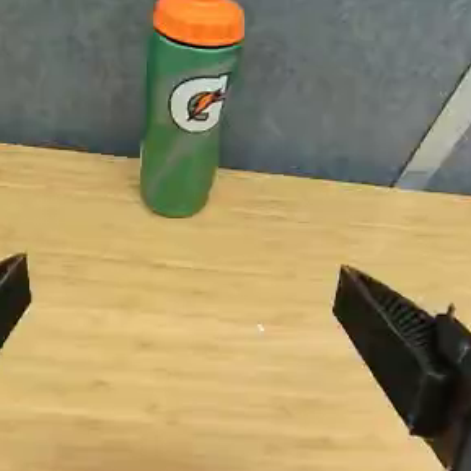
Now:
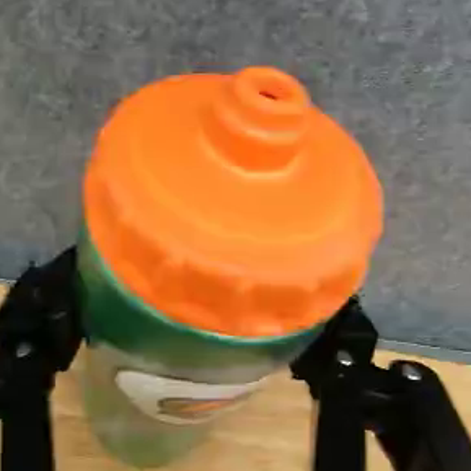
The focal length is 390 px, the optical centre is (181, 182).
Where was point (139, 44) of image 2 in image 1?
out of view
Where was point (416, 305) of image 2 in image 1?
[332, 153]
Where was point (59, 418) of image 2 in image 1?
[136, 201]
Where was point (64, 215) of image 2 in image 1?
[128, 104]
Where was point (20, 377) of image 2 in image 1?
on the gripper
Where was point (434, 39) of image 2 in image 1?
out of view
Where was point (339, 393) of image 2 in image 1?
on the gripper
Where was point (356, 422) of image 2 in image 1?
on the gripper
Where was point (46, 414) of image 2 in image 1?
on the gripper
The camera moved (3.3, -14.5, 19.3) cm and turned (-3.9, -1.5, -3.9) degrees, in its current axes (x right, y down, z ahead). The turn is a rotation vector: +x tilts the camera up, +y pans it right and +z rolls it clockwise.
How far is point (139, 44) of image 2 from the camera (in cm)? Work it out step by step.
In image 1: out of view, so can't triangulate
Depth ≈ 16.3 cm
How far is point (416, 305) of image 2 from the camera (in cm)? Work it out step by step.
In image 1: (332, 153)
Lens distortion: small
With the camera's turn undone = (332, 153) rotated by (3.9, 1.5, 3.9) degrees = (347, 137)
Shift in y = 137 − 305 = -168 px
Pixels from centre = 137 − 182 = -45 px
Depth = (focal length × move down − pixels from centre × move ahead) ÷ shift = (390 × (-14.5) − (-45) × 19.3) ÷ (-168) = (-5655 − (-868.5)) ÷ (-168) = -4786.5 ÷ (-168) = 28.5 cm
